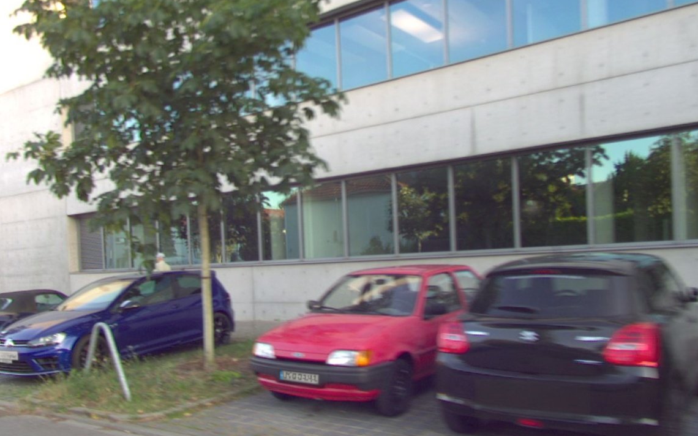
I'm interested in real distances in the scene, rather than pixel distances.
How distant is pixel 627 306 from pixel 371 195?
122ft

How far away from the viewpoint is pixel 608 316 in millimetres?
4405

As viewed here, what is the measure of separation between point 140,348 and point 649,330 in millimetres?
7130

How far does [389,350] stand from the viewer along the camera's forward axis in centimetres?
569

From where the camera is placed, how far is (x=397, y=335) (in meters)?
5.85

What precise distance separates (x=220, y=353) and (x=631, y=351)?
7.10m

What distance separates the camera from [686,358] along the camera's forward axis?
4009 mm

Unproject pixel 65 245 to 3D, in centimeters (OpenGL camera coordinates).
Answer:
(-898, -83, -1853)

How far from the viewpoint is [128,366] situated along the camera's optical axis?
9.27 metres

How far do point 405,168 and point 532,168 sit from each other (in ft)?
25.3

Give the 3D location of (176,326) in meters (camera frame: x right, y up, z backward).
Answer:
(-2.81, -1.71, -9.62)

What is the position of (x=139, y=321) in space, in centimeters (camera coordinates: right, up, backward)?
(-322, -154, -906)

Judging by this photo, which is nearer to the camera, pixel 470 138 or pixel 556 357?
pixel 556 357

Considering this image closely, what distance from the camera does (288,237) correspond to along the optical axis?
44.5 meters

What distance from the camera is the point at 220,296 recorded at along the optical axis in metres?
10.7

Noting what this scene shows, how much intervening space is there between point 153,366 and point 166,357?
1.27 meters

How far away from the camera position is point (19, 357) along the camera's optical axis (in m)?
7.82

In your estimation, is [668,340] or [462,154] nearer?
[668,340]

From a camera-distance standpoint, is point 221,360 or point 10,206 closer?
point 221,360

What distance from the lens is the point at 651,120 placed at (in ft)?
33.5

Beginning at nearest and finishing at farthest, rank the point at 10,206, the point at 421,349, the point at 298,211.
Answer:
the point at 421,349 → the point at 298,211 → the point at 10,206

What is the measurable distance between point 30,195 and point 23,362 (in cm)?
1344

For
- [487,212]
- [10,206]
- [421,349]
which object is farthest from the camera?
[10,206]
